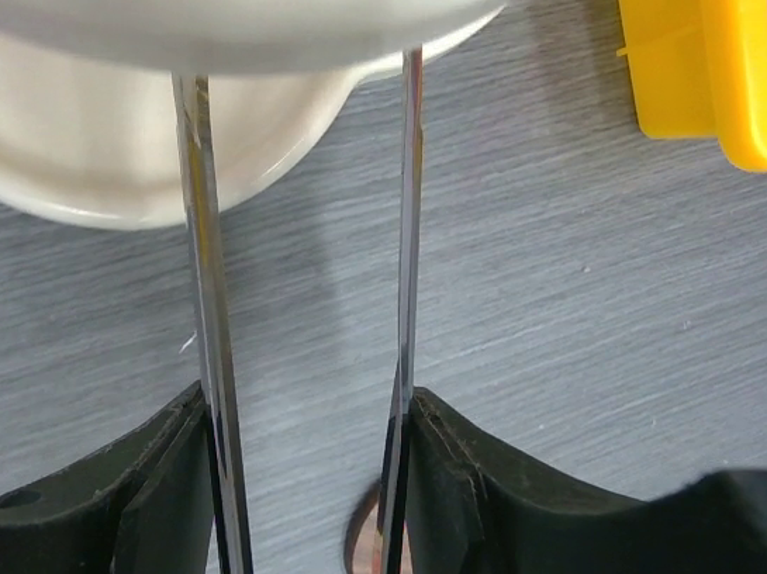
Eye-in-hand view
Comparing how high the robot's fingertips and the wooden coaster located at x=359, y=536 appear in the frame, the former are higher.
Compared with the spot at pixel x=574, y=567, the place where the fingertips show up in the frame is higher.
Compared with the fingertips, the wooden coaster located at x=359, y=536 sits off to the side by 1.8 centimeters to the right.
